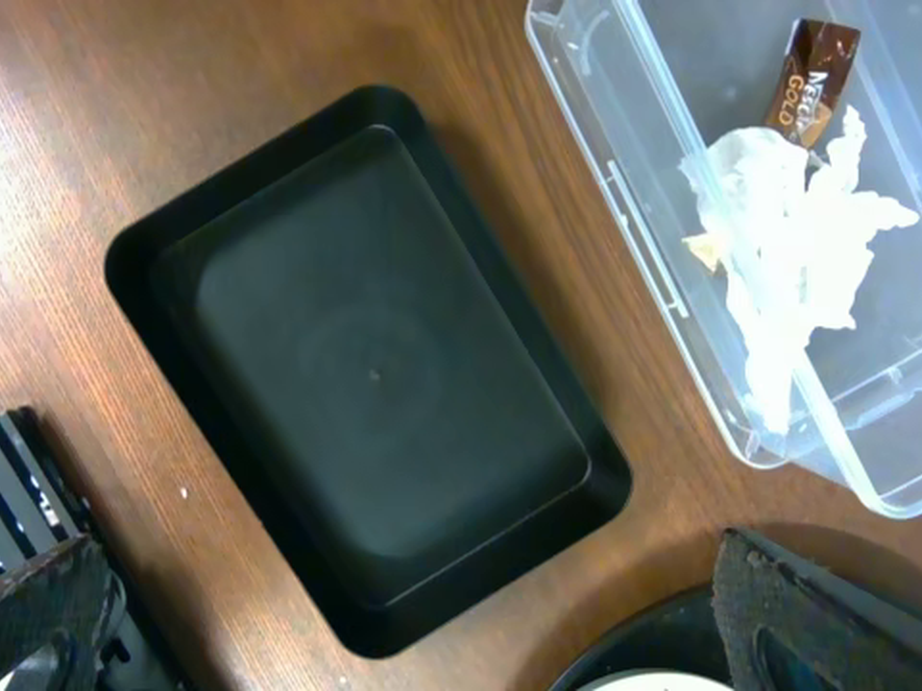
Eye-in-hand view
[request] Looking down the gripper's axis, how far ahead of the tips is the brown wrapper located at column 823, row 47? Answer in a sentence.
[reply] In the pointing direction, the distance still to close between the jaws and the brown wrapper located at column 823, row 47 is 32.4 cm.
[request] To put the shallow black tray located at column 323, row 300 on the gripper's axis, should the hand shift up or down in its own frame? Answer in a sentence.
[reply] In the gripper's own frame, the vertical direction toward the shallow black tray located at column 323, row 300 is down.
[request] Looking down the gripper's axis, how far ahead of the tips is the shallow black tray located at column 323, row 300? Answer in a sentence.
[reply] In the pointing direction, the distance still to close between the jaws and the shallow black tray located at column 323, row 300 is 26.7 cm.
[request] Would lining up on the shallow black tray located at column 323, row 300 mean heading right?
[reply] No.
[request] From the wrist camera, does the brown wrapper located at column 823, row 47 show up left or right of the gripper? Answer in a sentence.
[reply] Relative to the end effector, the brown wrapper located at column 823, row 47 falls on the right.
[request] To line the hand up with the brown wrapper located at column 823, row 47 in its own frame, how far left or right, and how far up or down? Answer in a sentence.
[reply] The sideways and vertical offset from the gripper's axis to the brown wrapper located at column 823, row 47 is 23.4 cm right and 7.1 cm up.
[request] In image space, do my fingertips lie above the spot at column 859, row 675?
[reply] Yes.
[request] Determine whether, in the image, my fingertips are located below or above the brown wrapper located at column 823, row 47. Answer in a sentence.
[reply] In the image, the fingertips are below the brown wrapper located at column 823, row 47.
